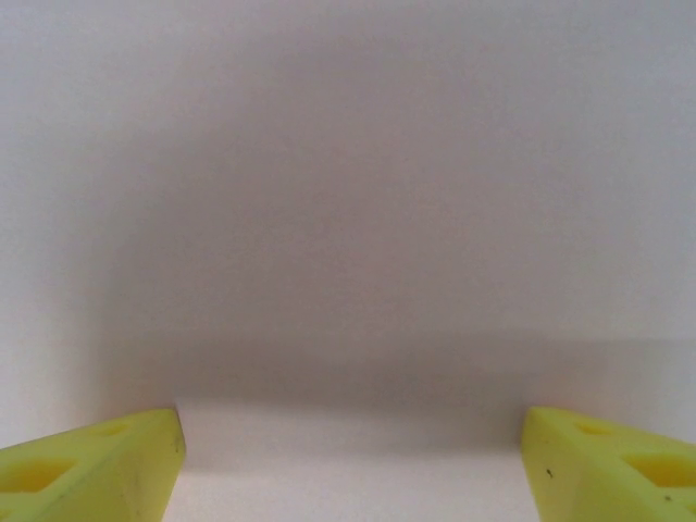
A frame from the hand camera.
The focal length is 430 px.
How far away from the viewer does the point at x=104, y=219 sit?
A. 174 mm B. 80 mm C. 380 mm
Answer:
B.
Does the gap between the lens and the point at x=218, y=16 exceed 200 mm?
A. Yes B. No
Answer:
B.
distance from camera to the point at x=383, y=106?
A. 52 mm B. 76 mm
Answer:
B.
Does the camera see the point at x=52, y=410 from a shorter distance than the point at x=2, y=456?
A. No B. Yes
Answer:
A.
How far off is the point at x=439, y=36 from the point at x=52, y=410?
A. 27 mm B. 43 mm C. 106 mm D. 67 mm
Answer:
C.
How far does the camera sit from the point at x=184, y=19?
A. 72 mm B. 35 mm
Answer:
A.
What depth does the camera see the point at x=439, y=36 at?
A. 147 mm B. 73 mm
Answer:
B.
